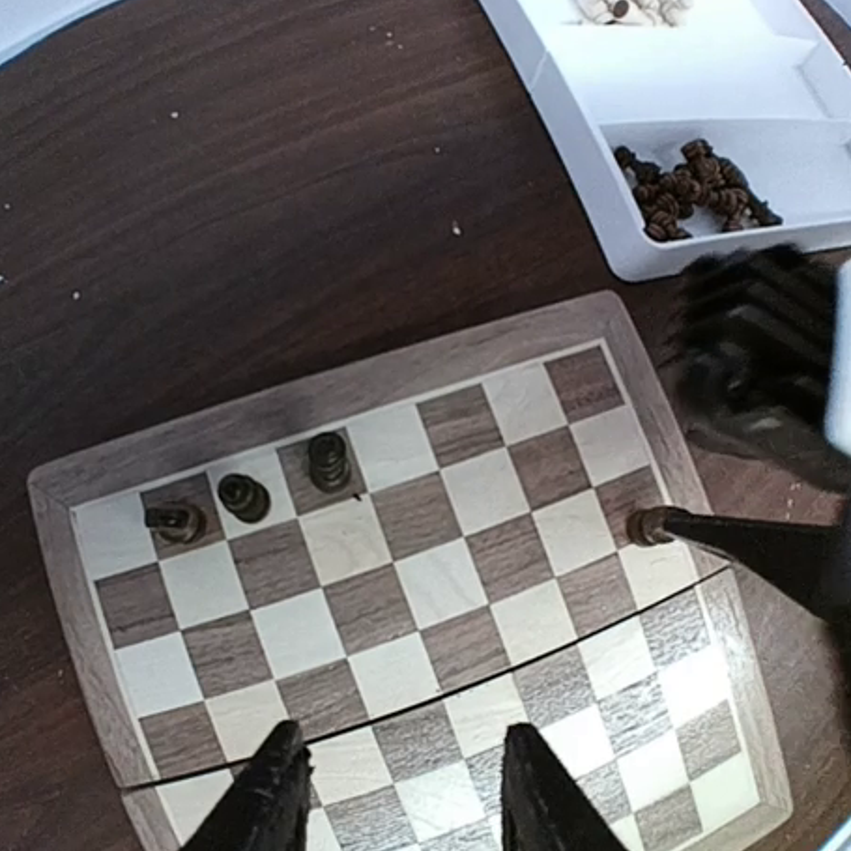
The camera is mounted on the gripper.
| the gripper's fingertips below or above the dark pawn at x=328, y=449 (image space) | below |
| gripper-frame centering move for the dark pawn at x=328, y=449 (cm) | left by 3; down by 2 |
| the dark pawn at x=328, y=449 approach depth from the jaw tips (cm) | 15 |
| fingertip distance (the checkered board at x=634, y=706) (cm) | 19 |
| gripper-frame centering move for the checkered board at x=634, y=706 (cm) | right by 10; down by 12 |
